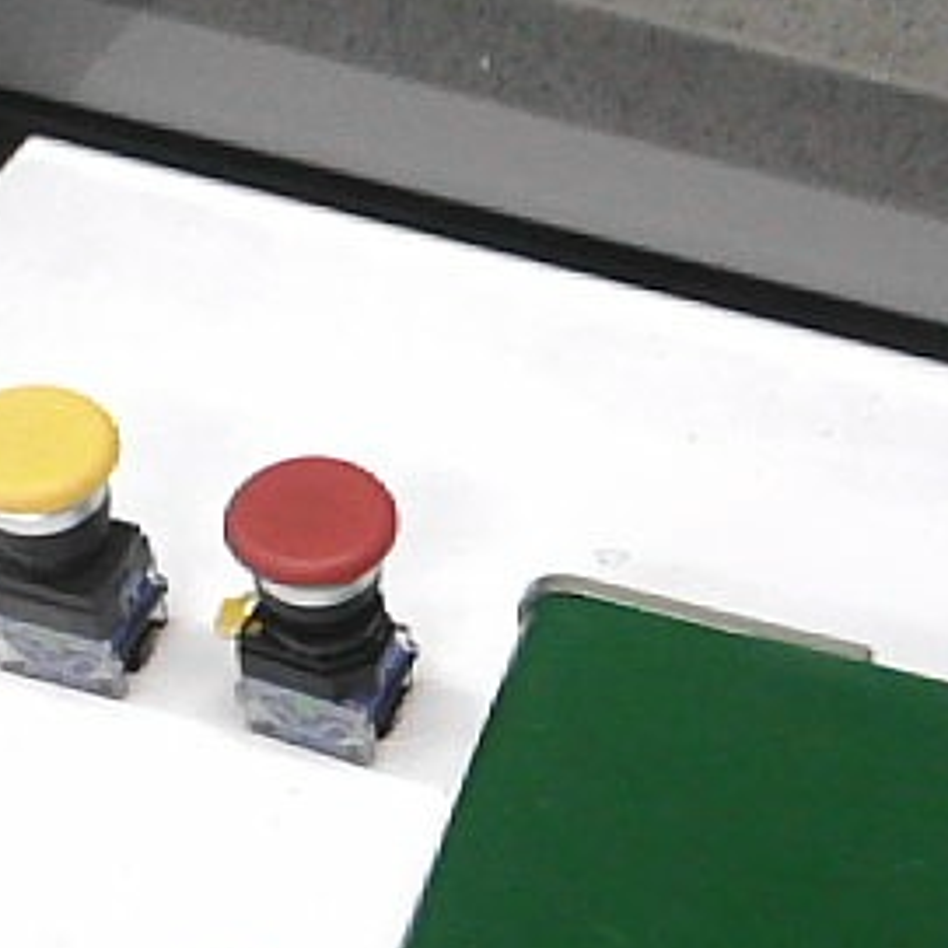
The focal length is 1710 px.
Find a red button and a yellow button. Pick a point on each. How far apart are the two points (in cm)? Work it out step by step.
Red button: pixel (313, 522), depth ≈ 38.8 cm
Yellow button: pixel (33, 446), depth ≈ 39.1 cm
Offset across the image ≈ 6.6 cm
Depth offset = 39.1 - 38.8 = 0.3 cm
Straight-line distance = √(offset across the image² + depth offset²) = √(6.6² + 0.3²) = 6.6 cm
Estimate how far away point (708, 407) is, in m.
0.54
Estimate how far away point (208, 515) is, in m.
0.48
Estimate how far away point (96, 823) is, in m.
0.42
